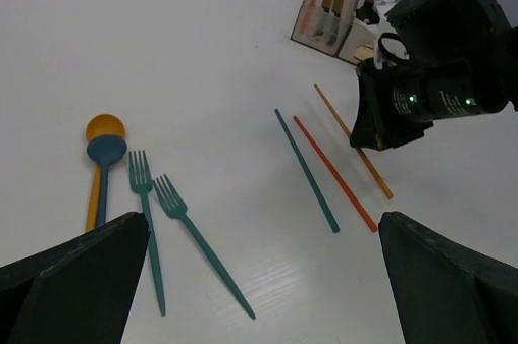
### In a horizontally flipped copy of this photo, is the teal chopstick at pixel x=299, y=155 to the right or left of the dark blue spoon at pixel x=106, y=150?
left

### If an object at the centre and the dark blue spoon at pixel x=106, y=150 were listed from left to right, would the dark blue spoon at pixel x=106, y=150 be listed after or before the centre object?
before

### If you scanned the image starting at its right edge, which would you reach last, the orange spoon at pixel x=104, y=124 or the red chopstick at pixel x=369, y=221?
the orange spoon

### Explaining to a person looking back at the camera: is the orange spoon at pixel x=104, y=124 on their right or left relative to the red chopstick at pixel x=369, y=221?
right

